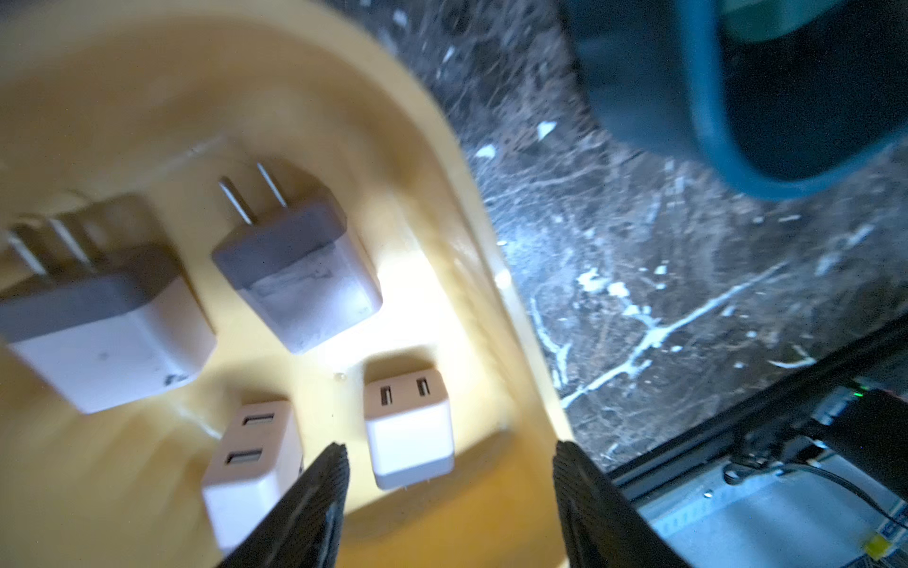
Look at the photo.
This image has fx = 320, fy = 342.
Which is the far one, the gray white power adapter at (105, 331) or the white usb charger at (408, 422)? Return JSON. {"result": "white usb charger"}
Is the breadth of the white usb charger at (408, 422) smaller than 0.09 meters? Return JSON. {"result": true}
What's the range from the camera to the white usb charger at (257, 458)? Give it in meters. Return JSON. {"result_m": 0.121}
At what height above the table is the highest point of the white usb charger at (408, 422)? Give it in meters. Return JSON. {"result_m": 0.034}
